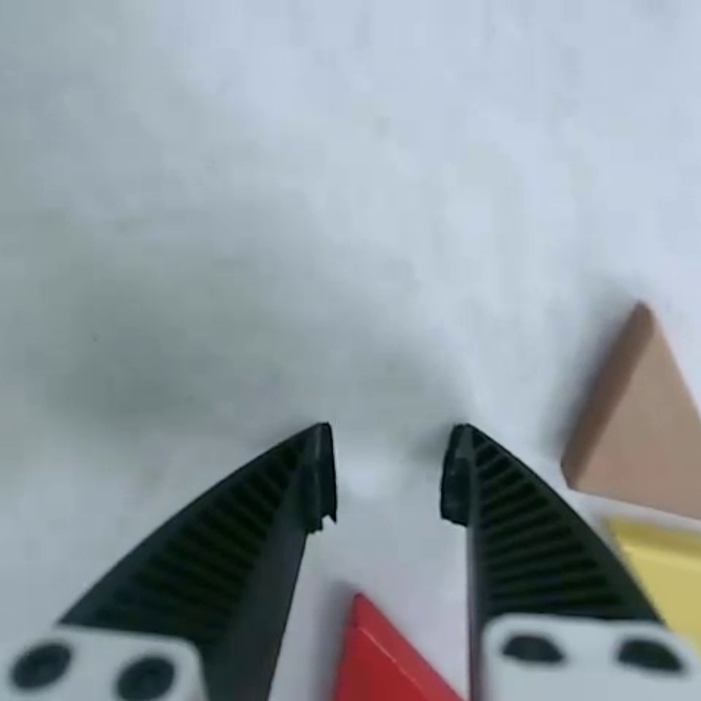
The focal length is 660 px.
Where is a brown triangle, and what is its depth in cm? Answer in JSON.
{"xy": [650, 422], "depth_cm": 10.8}
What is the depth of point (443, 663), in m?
0.146
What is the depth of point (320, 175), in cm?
10.2
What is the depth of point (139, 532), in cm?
13.6
